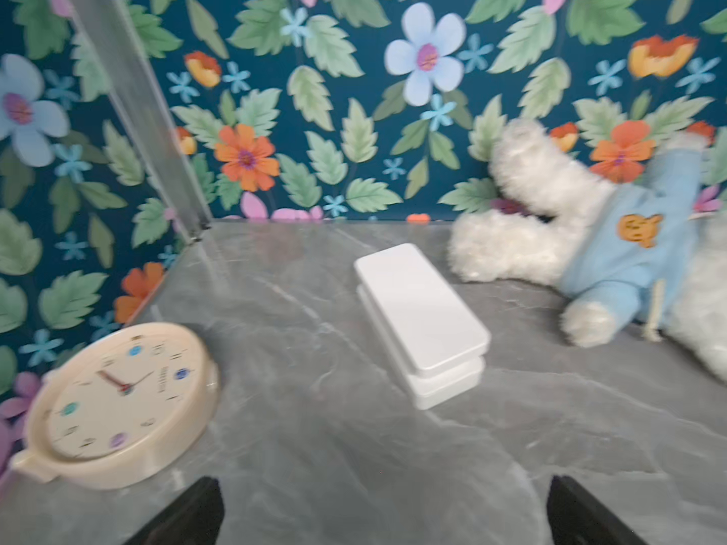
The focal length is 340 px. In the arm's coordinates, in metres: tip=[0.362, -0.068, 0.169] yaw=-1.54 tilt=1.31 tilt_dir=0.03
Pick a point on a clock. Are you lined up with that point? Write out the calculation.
Clock: pixel (123, 408)
Going straight down, the gripper lands: below the picture
Gap right in the picture: about -0.209 m
Gap up in the picture: about 0.106 m
Picture right, in the arm's axes = (cos(yaw), sin(yaw)) = (cos(-1.54), sin(-1.54)) = (0.031, -1.000)
Picture up, in the arm's axes = (-sin(yaw), cos(yaw)) = (1.000, 0.031)
Move = gap right * picture right + gap up * picture up = -0.209 * (0.031, -1.000) + 0.106 * (1.000, 0.031) = (0.100, 0.212) m
Goal = tip + move = (0.362, -0.068) + (0.100, 0.212) = (0.462, 0.144) m
Distance to move = sqrt(0.100^2 + 0.212^2) = 0.234 m
Lined up (within 0.02 m)? 0.234 >= 0.02, so no
